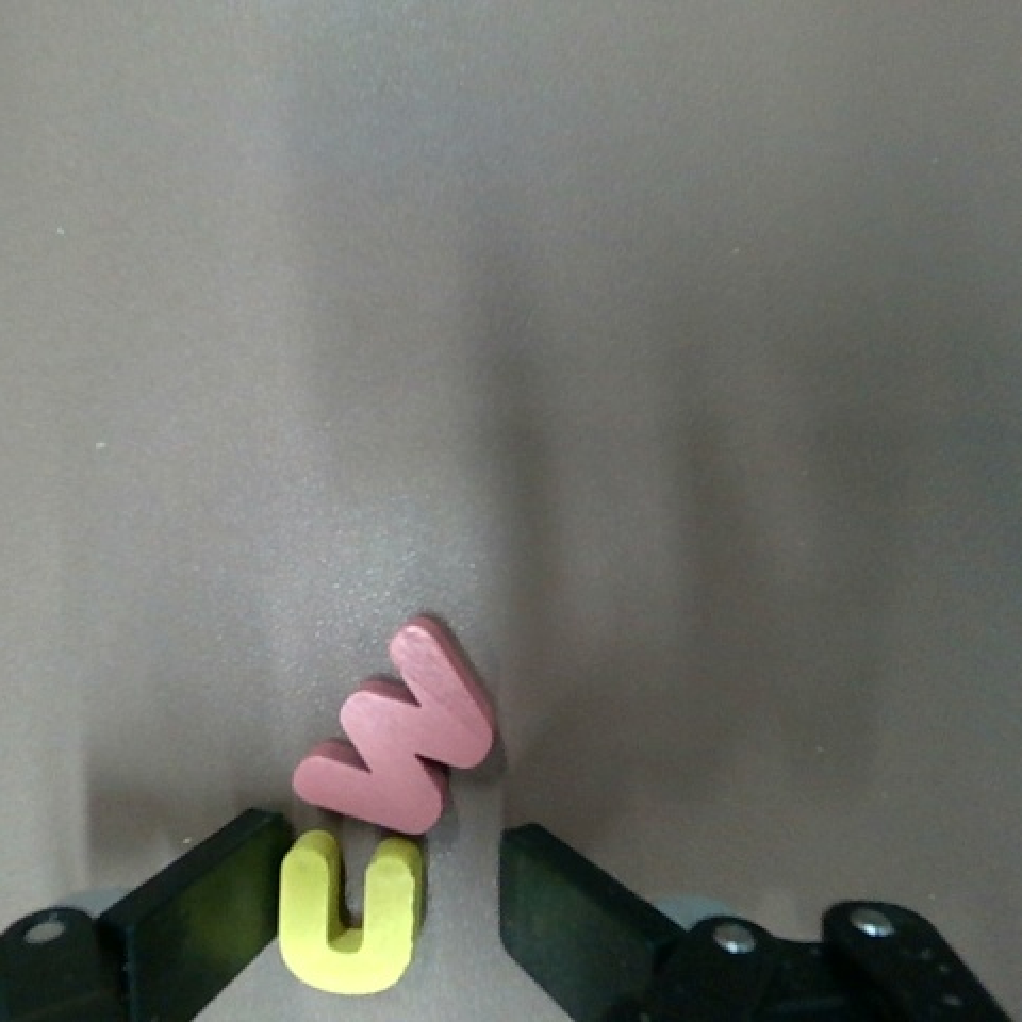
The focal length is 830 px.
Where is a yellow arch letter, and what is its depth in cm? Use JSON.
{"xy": [350, 920], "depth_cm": 14.2}
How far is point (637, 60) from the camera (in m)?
0.137
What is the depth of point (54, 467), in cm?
14.9
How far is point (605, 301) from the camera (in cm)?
13.8
